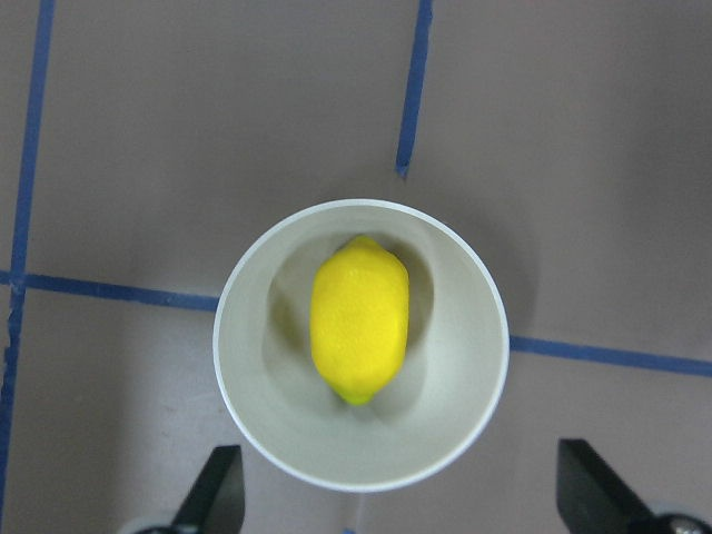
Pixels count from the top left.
**Estimate the camera's range to the spot at pixel column 626, row 210. Give it in centimetres. Digits only.**
32.6

**does the spot at pixel column 609, row 95 exceed 49 centimeters in distance from the camera**
No

**So how far is the spot at pixel column 273, row 236 from the spot at pixel column 104, row 112? Give it in centimetres. Digits only.**
16.6

